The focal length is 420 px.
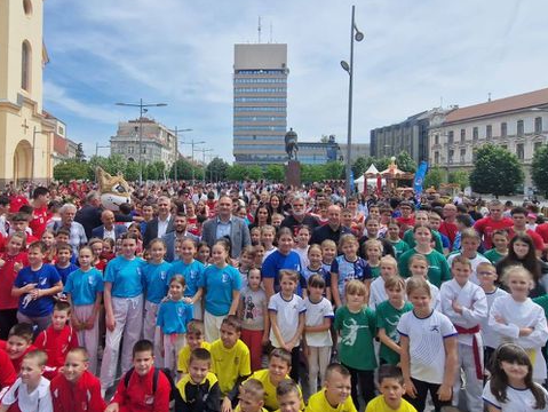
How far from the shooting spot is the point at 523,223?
23.6 ft

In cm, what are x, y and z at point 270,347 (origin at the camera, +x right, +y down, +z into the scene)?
(-7, 166, 520)

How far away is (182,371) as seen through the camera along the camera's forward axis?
438cm

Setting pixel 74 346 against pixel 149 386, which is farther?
pixel 74 346

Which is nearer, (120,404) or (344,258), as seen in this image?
(120,404)

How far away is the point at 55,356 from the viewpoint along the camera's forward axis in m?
4.34

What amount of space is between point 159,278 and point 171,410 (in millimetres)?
1465

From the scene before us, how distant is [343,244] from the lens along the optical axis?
19.0 feet

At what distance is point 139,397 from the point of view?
12.8ft

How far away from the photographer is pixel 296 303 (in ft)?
16.4

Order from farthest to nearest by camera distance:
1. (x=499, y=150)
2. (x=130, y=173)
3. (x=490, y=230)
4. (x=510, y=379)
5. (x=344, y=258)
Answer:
(x=130, y=173) > (x=499, y=150) > (x=490, y=230) > (x=344, y=258) > (x=510, y=379)

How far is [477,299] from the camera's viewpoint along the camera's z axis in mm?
4848

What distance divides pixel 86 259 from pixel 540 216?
392 inches

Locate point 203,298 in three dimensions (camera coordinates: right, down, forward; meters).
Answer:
(-0.93, 1.16, 5.43)

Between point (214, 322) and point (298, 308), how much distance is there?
3.53ft

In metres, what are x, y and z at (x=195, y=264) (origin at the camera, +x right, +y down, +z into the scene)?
(-1.03, 0.75, 5.41)

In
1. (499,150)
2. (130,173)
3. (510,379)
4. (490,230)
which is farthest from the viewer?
(130,173)

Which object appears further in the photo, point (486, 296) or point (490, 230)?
point (490, 230)

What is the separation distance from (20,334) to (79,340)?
1.22 meters

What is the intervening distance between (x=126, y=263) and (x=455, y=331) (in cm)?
370

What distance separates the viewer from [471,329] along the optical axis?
16.0 ft

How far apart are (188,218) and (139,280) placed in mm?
2331

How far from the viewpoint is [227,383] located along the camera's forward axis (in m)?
4.49
